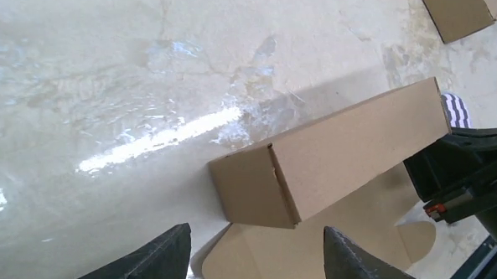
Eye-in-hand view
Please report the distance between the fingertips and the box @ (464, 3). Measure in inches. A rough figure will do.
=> About 17 inches.
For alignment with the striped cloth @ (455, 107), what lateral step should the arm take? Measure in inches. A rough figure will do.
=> 9 inches to the right.
